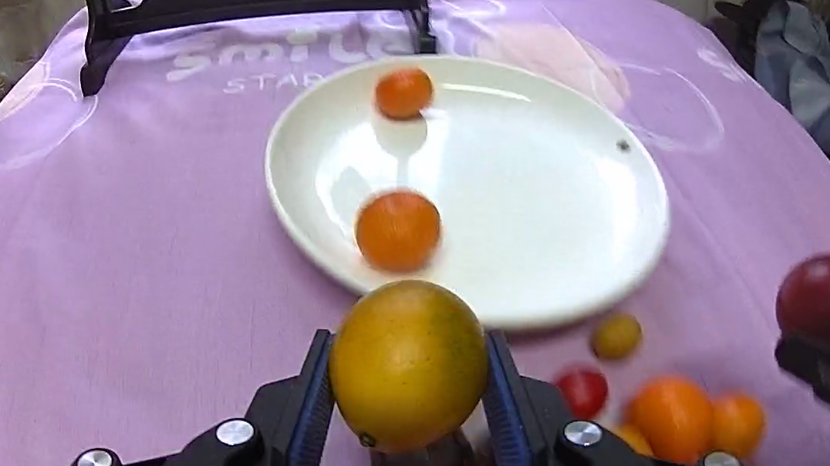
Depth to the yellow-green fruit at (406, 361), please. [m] about 0.096 m
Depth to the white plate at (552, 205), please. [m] about 0.300 m
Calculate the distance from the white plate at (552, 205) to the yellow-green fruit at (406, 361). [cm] about 22.9 cm
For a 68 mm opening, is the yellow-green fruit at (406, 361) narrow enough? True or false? true
